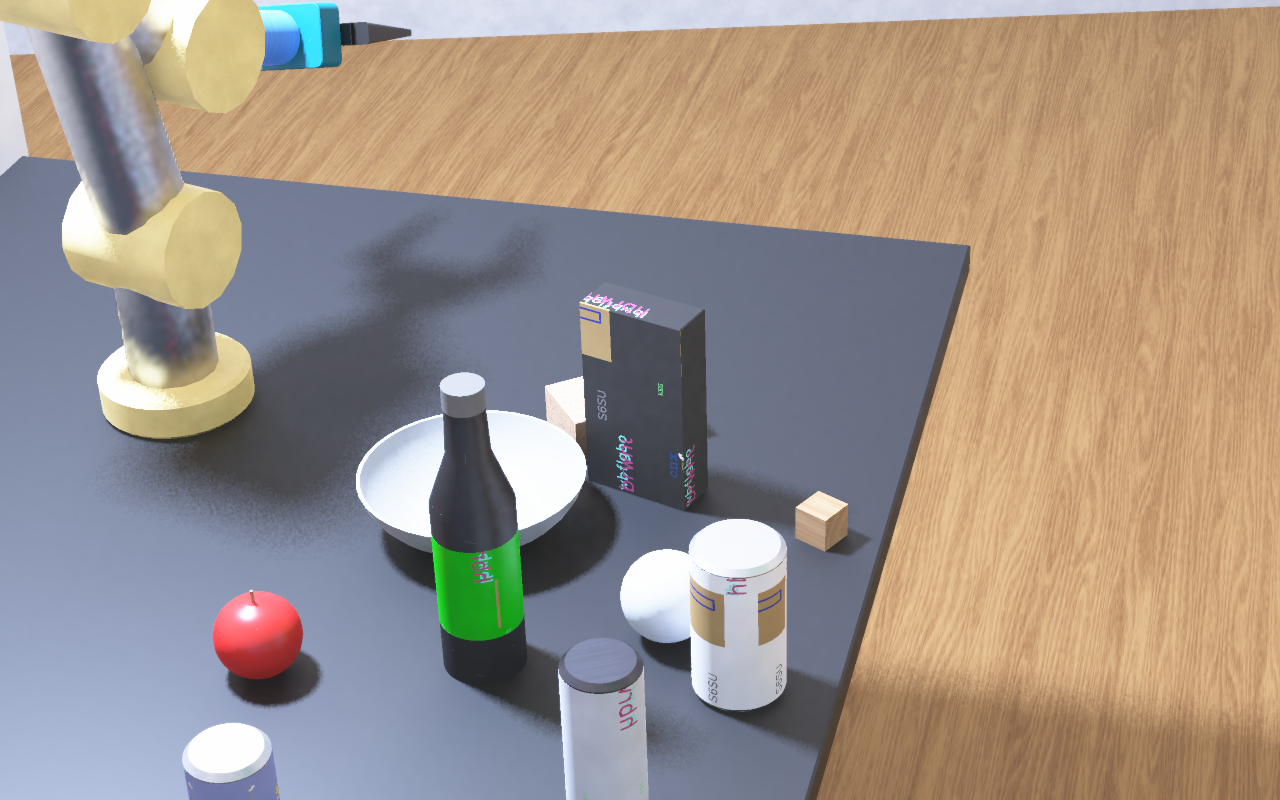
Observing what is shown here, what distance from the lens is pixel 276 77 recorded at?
4.261m

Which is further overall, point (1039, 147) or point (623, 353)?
point (1039, 147)

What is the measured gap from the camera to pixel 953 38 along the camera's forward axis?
14.167 ft

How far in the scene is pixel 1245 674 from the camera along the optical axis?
8.884 ft

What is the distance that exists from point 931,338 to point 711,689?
21.09 inches

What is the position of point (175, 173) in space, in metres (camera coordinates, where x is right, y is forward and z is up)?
(-0.369, 1.819, 0.180)

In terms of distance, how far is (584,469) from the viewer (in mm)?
1757

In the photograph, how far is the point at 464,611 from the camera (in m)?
1.581

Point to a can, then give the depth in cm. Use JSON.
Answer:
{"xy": [738, 614], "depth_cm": 153.1}

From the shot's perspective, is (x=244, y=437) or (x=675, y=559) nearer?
(x=675, y=559)

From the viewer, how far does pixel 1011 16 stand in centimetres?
439.8

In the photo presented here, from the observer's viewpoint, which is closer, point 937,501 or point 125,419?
point 125,419

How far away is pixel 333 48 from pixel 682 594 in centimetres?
61.6

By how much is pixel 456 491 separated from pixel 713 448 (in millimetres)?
374

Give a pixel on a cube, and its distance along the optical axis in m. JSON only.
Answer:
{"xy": [821, 521], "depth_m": 1.725}

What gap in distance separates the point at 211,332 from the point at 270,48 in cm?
24.0

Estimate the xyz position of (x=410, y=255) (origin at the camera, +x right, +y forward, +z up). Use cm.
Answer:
(-21.6, 215.8, 13.6)

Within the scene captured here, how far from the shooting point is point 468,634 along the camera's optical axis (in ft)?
5.220

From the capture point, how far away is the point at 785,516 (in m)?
1.778
